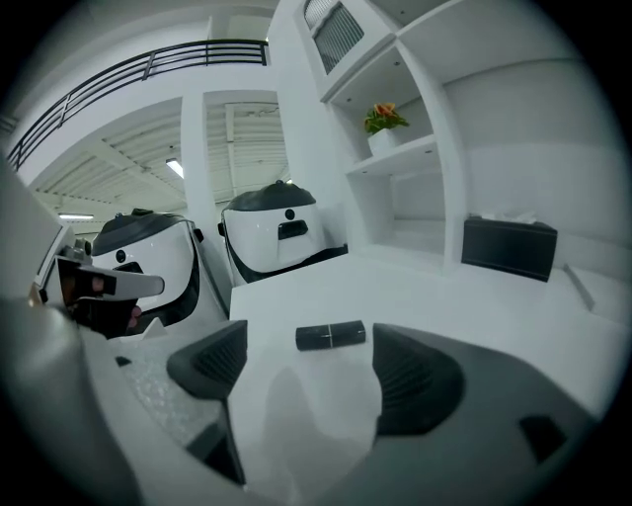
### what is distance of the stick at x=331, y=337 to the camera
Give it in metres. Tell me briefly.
That's 0.138 meters.

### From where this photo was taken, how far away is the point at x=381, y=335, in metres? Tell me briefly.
Looks like 0.070 meters.

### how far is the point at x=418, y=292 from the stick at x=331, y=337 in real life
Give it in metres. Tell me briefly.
About 0.163 meters.

